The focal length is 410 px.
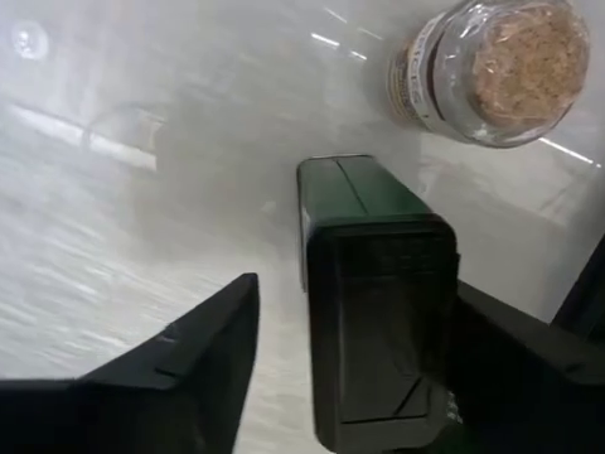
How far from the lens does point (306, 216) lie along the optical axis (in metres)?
0.096

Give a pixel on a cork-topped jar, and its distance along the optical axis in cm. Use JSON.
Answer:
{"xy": [493, 69], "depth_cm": 9.9}

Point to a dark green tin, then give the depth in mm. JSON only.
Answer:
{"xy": [373, 309], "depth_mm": 83}

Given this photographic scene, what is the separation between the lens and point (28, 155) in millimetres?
160

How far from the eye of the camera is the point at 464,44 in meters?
0.103

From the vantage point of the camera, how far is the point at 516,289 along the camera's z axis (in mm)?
190

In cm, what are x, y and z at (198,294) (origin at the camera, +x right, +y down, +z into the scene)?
(-4.6, 3.0, 18.4)

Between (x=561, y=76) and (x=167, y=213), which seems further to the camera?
(x=167, y=213)

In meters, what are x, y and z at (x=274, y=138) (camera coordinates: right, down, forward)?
(-0.011, -0.035, 0.162)

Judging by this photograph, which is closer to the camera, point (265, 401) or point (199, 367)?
point (199, 367)

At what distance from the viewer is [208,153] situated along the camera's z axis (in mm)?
163

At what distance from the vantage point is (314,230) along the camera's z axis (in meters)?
0.083

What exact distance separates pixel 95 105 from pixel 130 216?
1.75 inches

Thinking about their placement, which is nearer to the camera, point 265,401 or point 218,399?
point 218,399

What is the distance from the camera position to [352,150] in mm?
165

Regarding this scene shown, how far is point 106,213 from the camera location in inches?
6.66

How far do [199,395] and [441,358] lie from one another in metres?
0.053

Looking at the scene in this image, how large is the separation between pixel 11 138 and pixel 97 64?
0.145 ft

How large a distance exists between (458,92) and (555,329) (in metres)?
0.064
